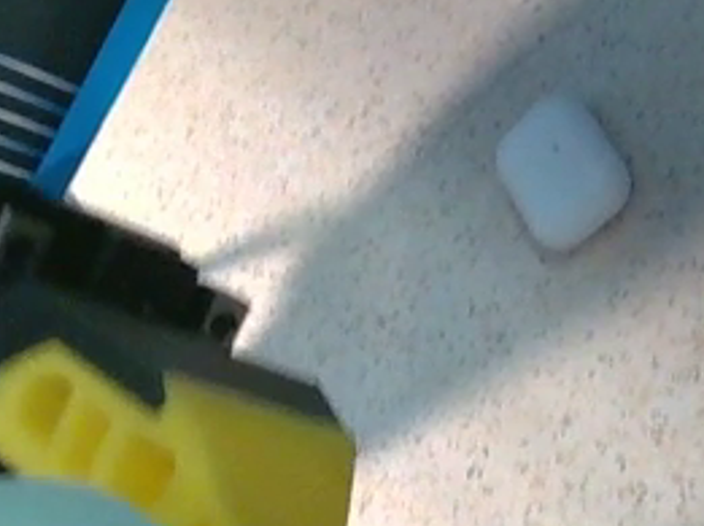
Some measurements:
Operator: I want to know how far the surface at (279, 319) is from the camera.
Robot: 52.5cm, roughly.
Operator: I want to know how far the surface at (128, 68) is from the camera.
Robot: 72.6cm, roughly.
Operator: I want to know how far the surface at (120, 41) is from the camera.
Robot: 74.7cm, roughly.
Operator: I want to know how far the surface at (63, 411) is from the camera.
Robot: 16.2cm, roughly.
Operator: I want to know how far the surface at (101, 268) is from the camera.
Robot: 19.8cm, roughly.
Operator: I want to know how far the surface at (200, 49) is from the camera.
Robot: 64.8cm, roughly.
